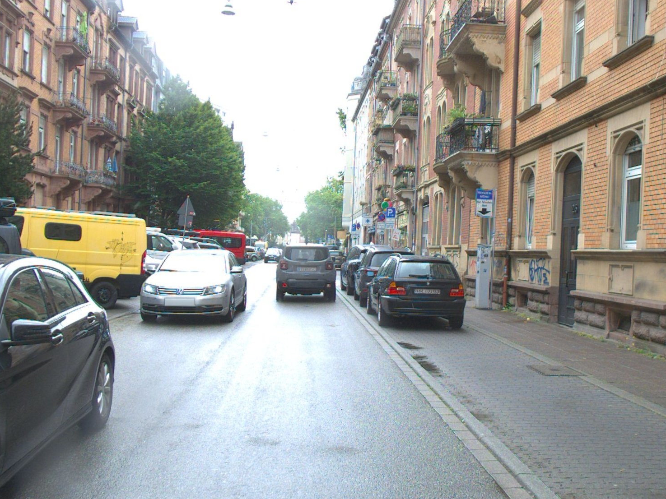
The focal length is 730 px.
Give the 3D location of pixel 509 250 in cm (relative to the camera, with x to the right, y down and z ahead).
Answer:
(478, 3, 1985)

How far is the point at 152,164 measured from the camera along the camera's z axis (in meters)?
52.9

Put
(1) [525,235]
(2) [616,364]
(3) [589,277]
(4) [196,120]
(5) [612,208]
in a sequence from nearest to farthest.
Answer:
1. (2) [616,364]
2. (5) [612,208]
3. (3) [589,277]
4. (1) [525,235]
5. (4) [196,120]

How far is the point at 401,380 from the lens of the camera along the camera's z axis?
854 centimetres

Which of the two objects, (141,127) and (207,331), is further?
(141,127)

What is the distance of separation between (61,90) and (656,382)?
135ft

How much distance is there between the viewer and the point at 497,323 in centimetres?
1583

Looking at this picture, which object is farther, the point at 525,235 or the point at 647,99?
the point at 525,235

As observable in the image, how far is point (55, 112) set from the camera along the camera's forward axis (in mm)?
41326

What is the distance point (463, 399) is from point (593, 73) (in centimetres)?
954

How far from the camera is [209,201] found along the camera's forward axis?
187 ft

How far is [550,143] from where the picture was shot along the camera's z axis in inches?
676

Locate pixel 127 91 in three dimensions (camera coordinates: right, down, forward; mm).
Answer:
(-16289, -11913, 57569)

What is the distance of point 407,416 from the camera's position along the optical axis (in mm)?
6792

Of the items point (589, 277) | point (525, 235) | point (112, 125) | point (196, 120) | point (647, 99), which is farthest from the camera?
point (196, 120)

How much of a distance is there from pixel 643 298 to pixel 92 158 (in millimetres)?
43275

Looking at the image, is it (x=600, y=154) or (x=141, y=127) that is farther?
(x=141, y=127)

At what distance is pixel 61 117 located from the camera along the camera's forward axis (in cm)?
4138

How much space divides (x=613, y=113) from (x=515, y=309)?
6727 mm

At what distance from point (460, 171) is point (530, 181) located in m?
3.88

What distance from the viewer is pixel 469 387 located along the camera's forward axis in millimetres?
8219

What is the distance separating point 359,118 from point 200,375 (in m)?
68.7

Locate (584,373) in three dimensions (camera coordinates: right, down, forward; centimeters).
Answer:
(322, 152, 938)
